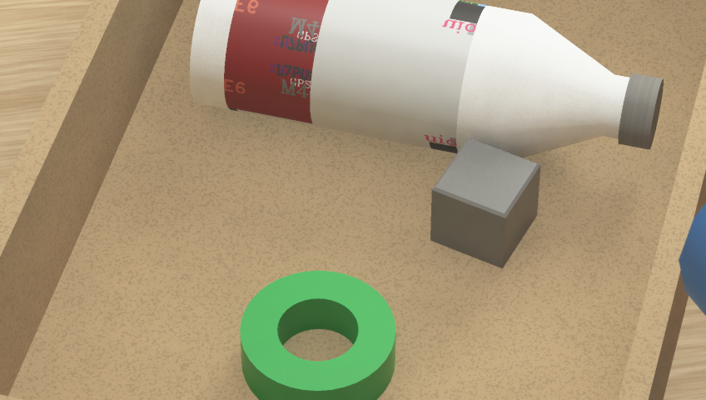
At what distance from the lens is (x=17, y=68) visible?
4.092 feet

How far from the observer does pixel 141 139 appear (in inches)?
47.80

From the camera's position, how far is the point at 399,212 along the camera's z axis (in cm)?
118.6

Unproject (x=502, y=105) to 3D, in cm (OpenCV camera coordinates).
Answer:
(6.1, -3.9, 116.1)

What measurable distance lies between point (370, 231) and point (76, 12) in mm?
187

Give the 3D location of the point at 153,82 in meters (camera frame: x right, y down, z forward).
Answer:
(-0.087, -0.051, 1.237)

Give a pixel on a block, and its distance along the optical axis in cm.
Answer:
[484, 202], 114.5 cm

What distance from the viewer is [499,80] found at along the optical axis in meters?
1.160

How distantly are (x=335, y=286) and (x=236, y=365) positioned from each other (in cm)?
5.1

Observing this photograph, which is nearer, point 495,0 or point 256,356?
point 256,356

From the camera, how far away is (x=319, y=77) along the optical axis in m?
1.175

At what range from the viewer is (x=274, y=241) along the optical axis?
1.175m

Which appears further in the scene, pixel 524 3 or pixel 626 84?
pixel 524 3

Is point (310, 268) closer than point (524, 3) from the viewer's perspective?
Yes

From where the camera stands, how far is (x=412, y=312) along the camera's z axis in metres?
1.149

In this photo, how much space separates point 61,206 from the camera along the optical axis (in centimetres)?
114.2

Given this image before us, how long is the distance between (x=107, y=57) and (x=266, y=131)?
0.086 meters

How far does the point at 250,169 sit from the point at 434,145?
0.080 meters
